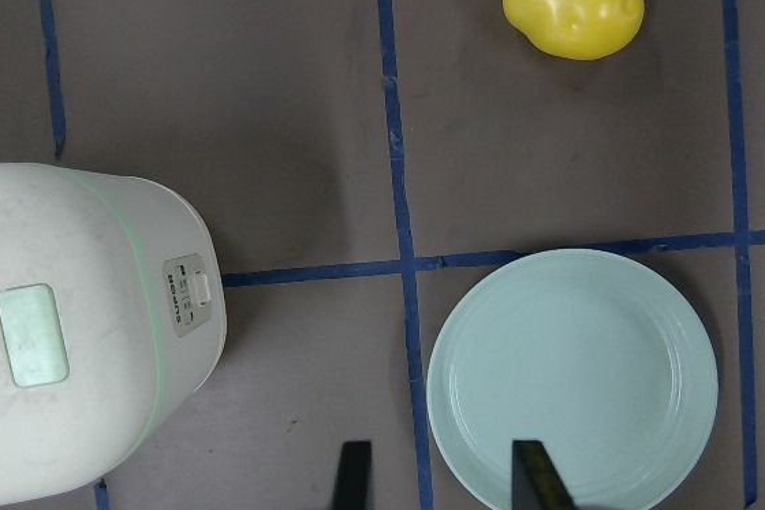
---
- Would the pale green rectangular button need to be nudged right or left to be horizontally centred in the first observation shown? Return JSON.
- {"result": "right"}
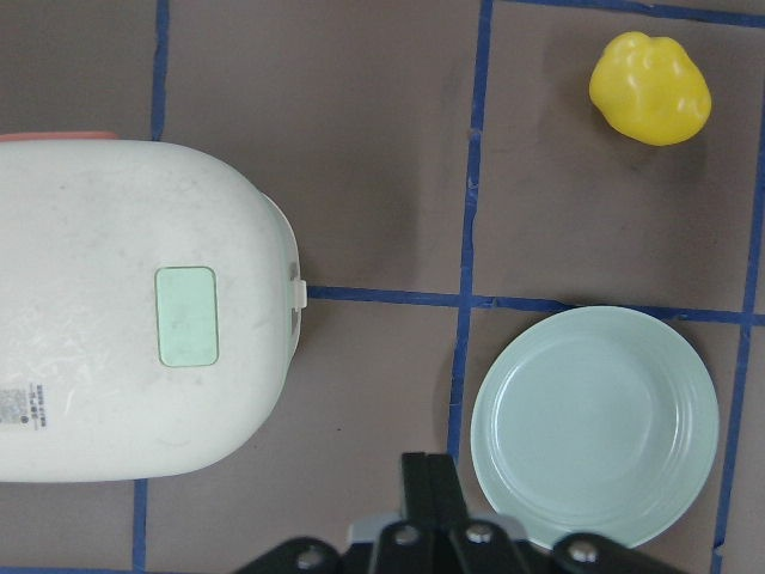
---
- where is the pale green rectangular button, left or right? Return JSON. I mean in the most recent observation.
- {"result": "left"}
